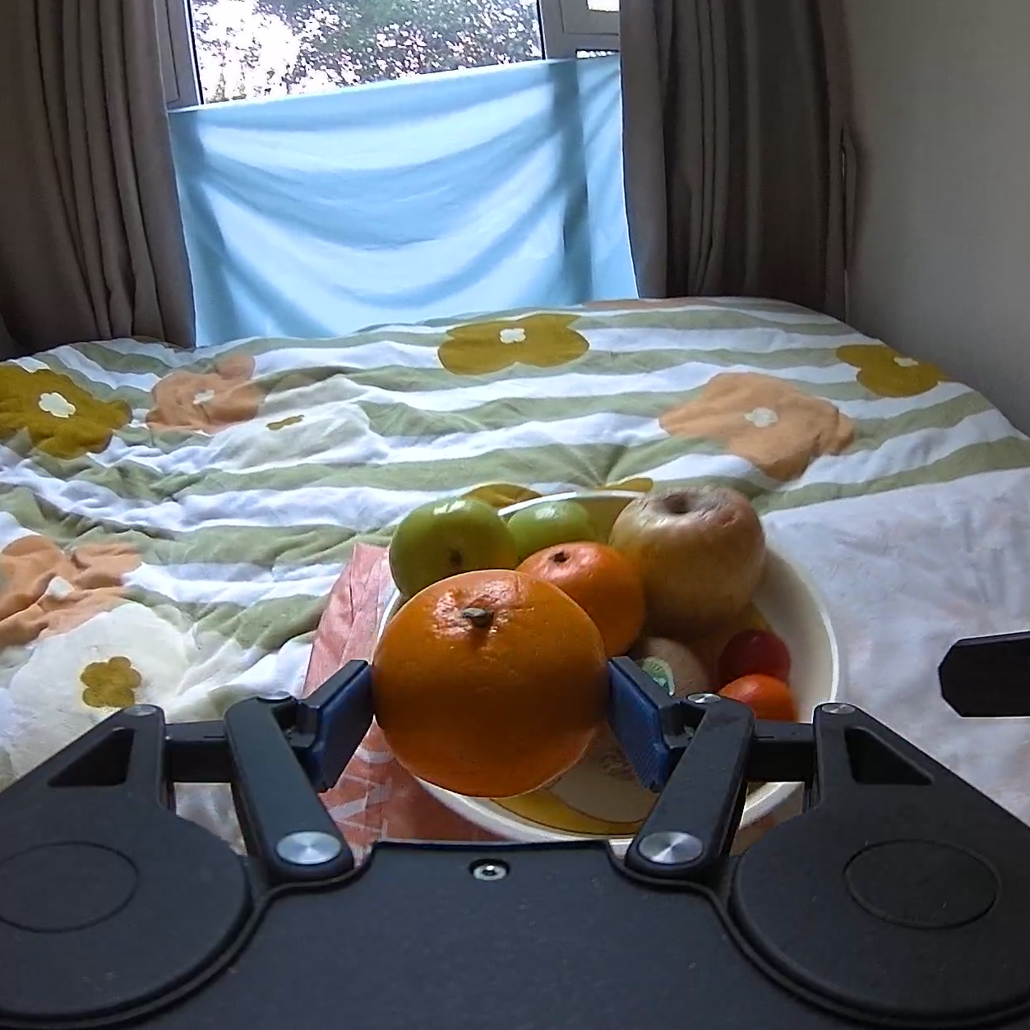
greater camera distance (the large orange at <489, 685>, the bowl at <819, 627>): bowl
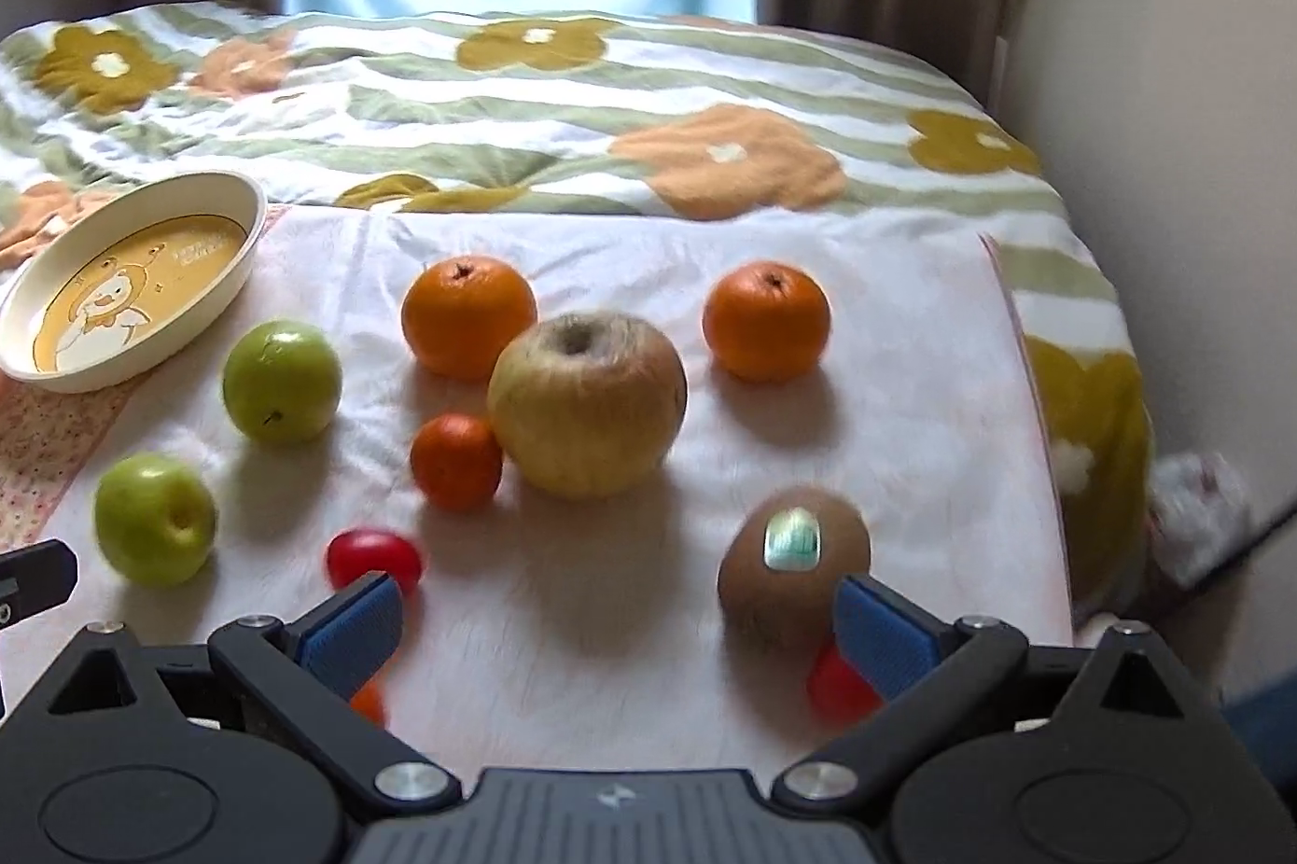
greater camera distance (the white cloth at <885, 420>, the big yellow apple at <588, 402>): white cloth
